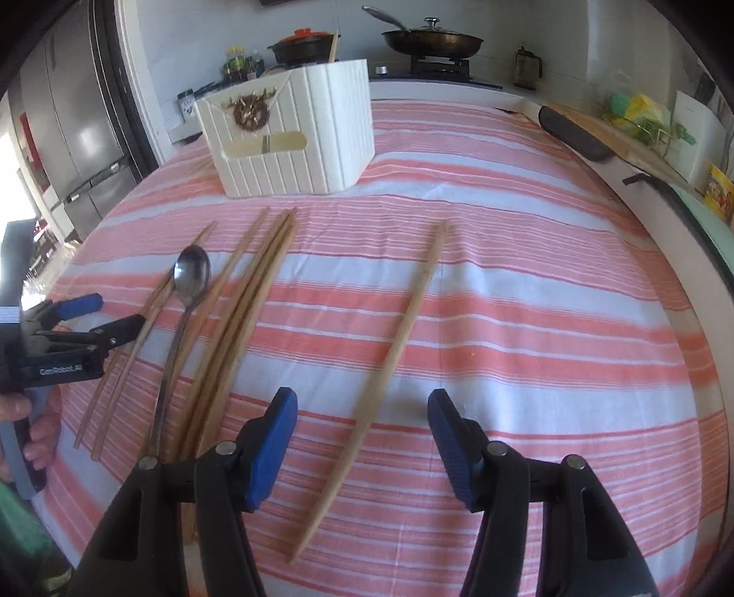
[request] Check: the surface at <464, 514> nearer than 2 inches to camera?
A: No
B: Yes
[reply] A
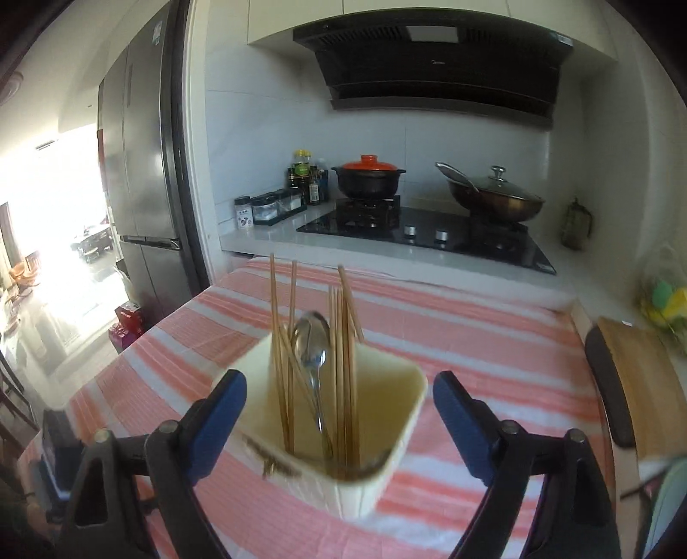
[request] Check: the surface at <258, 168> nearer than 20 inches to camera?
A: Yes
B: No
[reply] B
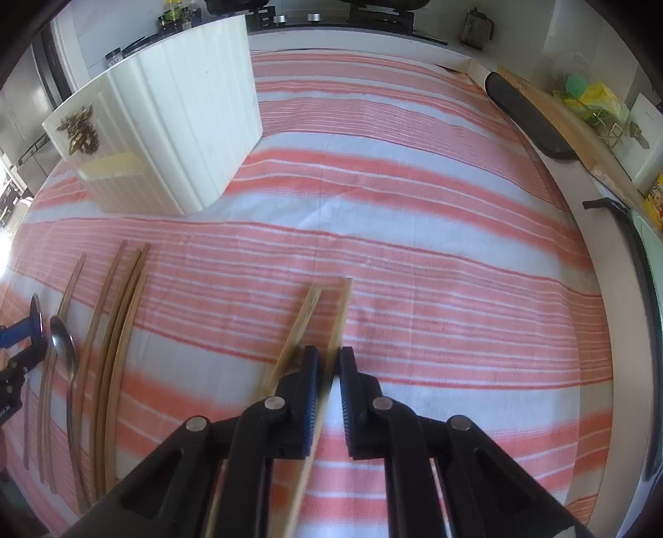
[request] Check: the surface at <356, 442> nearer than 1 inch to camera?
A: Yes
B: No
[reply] B
